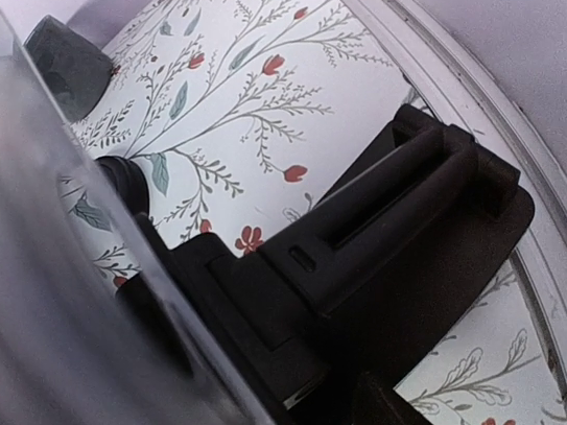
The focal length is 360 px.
How much lateral travel brings the tool tip in line with the black phone stand @ <400, 230>? No need to be exact.
Answer: Right 0.04 metres
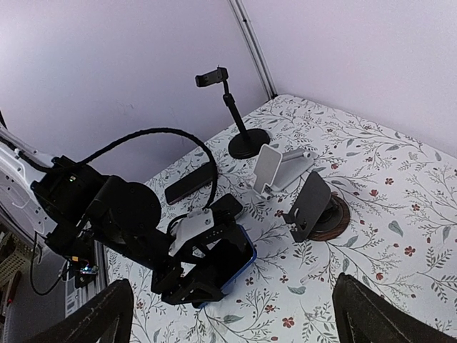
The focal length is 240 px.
How much lateral travel brings the tool tip in line with the white folding stand @ <275, 168>? No need to be exact.
Answer: Right 0.08 metres
